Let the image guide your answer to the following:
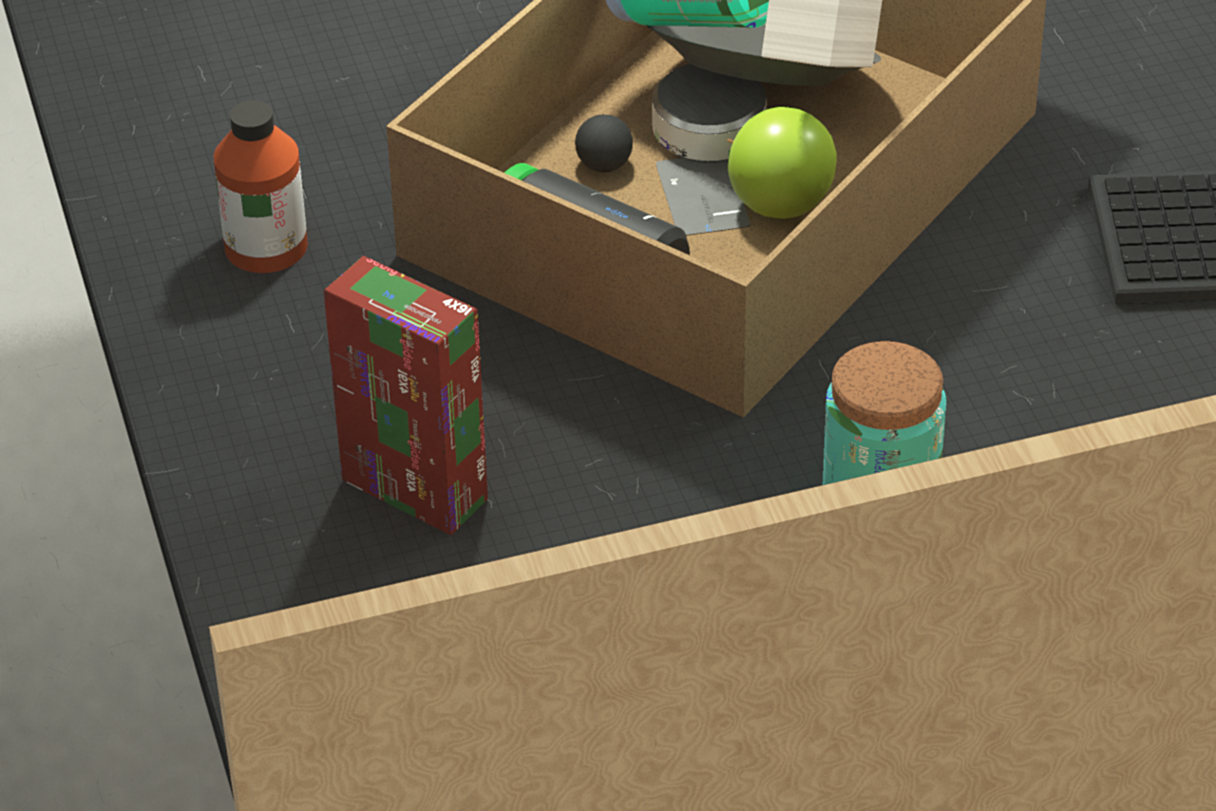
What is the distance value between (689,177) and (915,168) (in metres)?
0.187

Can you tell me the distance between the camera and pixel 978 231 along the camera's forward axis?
7.945ft

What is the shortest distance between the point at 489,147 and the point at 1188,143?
522 mm

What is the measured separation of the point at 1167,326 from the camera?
234.5 cm

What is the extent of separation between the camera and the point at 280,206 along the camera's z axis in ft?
7.755

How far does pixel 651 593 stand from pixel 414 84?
2.527 ft

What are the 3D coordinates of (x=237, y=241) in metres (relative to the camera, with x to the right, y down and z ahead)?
(-0.264, -0.117, 2.386)

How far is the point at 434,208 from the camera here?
235.2cm

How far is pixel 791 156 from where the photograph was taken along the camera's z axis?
7.788 feet

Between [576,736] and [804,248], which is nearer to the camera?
[576,736]

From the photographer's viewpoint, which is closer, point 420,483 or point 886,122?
point 420,483

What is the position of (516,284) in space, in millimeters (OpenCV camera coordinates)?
(-64, -85, 2347)

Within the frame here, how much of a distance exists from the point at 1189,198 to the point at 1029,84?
0.509ft

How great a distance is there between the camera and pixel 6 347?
3.404m

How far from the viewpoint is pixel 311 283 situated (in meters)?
2.391

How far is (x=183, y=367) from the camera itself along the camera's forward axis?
2.329m

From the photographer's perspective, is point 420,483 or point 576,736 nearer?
point 576,736
